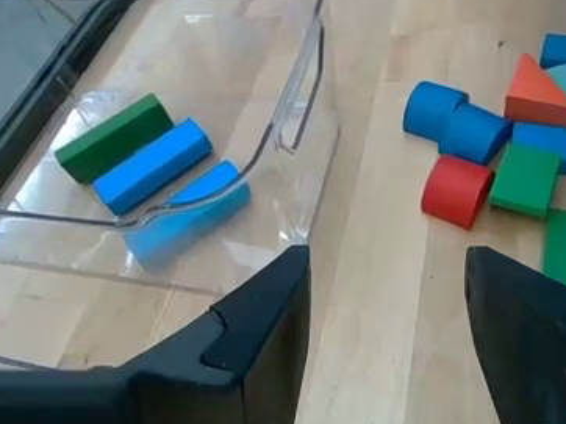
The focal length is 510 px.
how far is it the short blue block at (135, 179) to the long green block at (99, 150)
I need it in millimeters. 42
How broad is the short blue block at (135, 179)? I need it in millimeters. 28
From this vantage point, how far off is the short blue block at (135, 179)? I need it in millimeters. 312
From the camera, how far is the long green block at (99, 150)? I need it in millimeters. 331
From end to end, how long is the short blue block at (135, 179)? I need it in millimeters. 73
